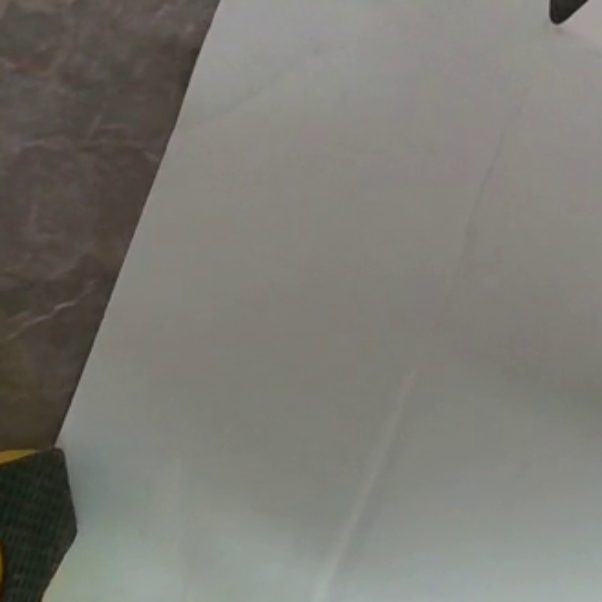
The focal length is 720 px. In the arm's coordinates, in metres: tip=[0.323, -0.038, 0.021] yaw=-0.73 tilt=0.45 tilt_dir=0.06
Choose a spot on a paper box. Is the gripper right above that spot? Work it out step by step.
Paper box: pixel (562, 253)
Spot straight below the gripper: (389, 444)
Gap right in the picture ≈ 0.028 m
Gap up in the picture ≈ 0.026 m
Picture right, in the arm's axes = (cos(yaw), sin(yaw)) = (cos(-0.73), sin(-0.73)) = (0.745, -0.667)
Picture up, in the arm's axes = (-sin(yaw), cos(yaw)) = (0.667, 0.745)
Move = gap right · picture right + gap up · picture up = 0.028 · (0.745, -0.667) + 0.026 · (0.667, 0.745) = (0.038, 0.001) m
Goal = tip + move = (0.323, -0.038) + (0.038, 0.001) = (0.361, -0.037) m
Length of the move = √(0.038² + 0.001²) = 0.038 m
Lined up (within 0.02 m)? 0.038 ≥ 0.02, so no
